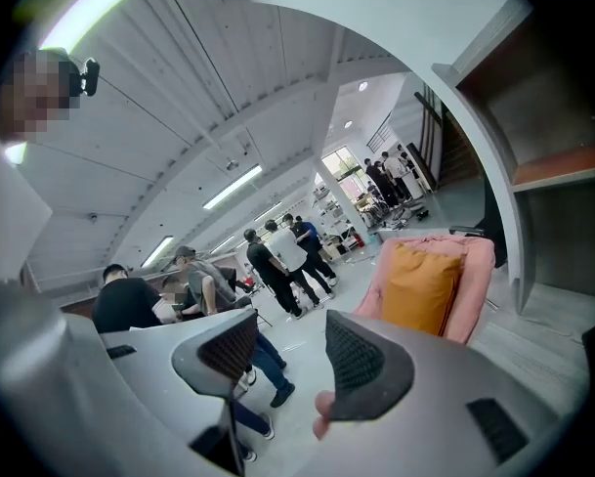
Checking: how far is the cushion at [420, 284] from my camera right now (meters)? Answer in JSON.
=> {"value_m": 0.44}
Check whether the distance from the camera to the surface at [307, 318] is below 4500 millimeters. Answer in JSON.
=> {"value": true}
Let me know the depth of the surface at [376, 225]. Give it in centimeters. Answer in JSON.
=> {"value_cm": 358}
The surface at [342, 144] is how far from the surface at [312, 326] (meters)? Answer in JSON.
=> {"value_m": 5.22}
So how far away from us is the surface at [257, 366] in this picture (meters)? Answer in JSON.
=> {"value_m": 1.04}
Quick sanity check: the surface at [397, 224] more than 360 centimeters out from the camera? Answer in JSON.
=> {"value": false}
